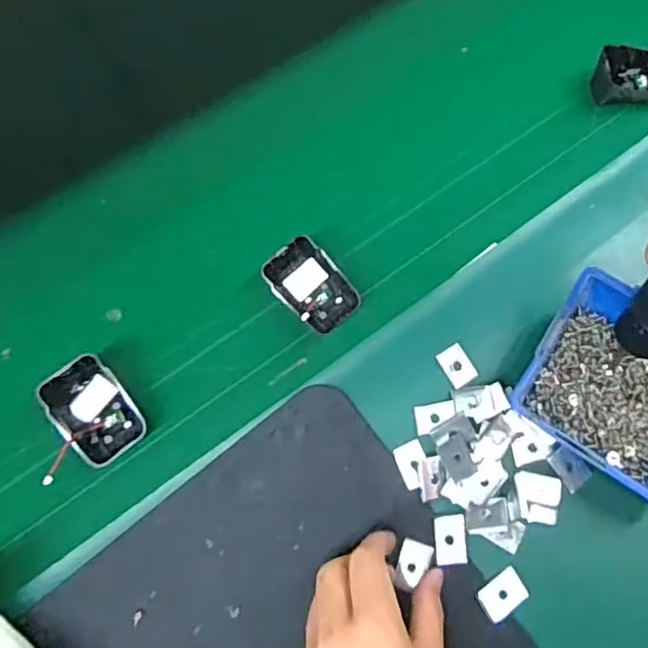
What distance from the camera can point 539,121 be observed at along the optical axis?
533mm

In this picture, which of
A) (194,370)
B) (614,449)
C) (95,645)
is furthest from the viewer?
(194,370)

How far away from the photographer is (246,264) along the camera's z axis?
1.742 ft

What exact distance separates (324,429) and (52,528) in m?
0.190

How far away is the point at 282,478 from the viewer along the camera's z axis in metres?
0.453

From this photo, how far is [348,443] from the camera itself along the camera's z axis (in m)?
0.451

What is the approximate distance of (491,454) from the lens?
427 mm

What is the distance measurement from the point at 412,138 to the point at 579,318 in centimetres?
22.5

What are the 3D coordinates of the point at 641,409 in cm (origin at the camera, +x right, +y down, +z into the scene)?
(21.8, 5.8, 41.4)

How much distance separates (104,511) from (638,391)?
383 millimetres

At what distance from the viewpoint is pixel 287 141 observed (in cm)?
52.6

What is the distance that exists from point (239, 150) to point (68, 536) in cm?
30.3

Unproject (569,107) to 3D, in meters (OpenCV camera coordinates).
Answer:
(0.226, -0.199, 0.524)

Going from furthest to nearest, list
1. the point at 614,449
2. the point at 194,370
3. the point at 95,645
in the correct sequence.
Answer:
1. the point at 194,370
2. the point at 95,645
3. the point at 614,449

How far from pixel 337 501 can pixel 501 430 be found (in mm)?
120

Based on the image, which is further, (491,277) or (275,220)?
(275,220)

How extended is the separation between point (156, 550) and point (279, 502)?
8.4 centimetres

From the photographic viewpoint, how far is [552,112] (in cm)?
52.8

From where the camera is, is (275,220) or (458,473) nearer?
(458,473)

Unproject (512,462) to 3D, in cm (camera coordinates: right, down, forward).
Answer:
(13.2, 9.4, 43.7)

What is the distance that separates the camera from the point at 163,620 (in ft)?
1.470

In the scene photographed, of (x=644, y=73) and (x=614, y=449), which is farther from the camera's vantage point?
(x=644, y=73)

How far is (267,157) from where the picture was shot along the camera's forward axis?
527mm
